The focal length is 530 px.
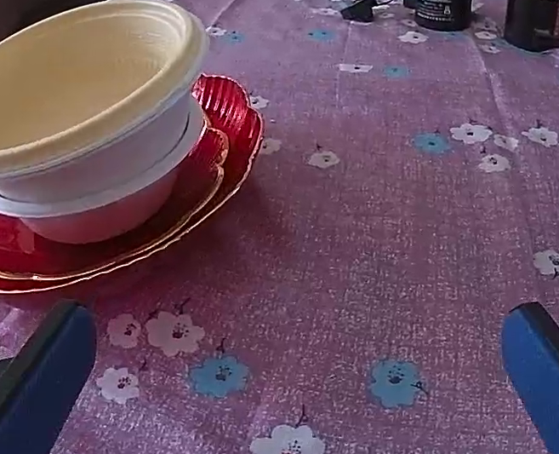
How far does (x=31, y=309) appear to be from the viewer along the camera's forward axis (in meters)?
0.235

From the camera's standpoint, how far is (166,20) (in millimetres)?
255

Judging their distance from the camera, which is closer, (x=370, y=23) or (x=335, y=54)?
(x=335, y=54)

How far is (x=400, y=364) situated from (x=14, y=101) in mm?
244

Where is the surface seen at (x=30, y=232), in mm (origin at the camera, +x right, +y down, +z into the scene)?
(-138, 7, 267)

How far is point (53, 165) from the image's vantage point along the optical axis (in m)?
0.186

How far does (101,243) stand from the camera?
25.3 centimetres

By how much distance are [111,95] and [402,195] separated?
174 millimetres

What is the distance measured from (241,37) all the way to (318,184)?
0.238 m

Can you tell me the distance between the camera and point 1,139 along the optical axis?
0.252 metres

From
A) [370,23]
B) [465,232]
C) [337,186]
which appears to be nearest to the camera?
[465,232]

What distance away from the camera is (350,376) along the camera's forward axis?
8.06 inches

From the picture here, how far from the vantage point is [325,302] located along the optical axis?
233 millimetres

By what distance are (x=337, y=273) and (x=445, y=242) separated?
5.8cm

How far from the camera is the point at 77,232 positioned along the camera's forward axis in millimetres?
239

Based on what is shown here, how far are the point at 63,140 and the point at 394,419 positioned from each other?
16.4 centimetres

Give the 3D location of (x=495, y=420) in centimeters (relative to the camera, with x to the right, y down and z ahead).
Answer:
(8.2, 7.7, 18.1)

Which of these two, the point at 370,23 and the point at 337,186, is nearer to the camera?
the point at 337,186

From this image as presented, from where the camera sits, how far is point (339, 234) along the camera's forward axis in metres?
0.266

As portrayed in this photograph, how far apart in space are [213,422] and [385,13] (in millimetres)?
446

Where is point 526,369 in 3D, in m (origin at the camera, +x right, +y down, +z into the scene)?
(0.050, 0.031, 0.098)

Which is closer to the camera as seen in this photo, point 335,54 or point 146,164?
point 146,164

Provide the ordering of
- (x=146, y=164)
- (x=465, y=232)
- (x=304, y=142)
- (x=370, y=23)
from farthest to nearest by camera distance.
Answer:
(x=370, y=23) > (x=304, y=142) > (x=465, y=232) > (x=146, y=164)
